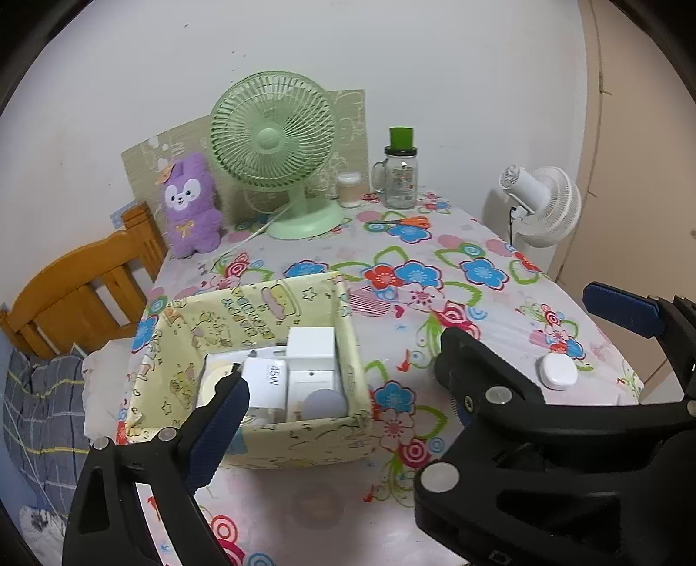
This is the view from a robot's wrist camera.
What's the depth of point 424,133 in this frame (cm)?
around 59.4 cm

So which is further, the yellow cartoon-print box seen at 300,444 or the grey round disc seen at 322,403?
the grey round disc

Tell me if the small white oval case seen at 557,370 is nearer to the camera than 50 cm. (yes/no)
yes

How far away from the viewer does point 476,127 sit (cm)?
around 60.7 cm

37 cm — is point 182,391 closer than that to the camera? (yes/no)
yes

